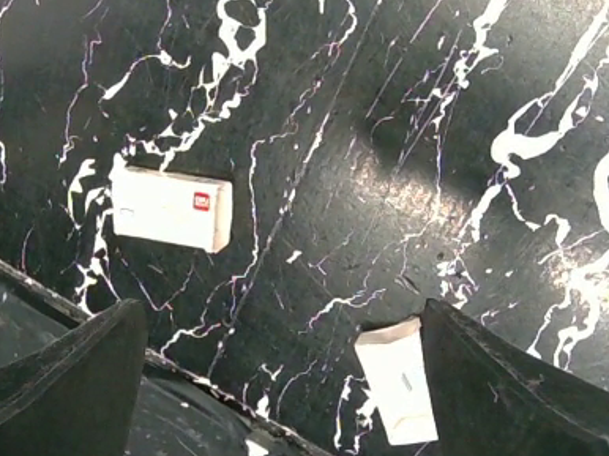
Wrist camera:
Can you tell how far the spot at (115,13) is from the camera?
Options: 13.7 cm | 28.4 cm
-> 28.4 cm
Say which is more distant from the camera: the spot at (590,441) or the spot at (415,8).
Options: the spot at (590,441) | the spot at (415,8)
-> the spot at (415,8)
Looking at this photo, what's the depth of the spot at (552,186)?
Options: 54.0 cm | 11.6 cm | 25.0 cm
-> 25.0 cm
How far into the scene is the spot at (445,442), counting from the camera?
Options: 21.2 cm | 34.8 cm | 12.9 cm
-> 12.9 cm
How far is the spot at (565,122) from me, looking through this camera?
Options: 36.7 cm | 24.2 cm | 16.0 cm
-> 24.2 cm
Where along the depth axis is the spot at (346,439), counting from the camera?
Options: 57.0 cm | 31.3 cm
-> 31.3 cm
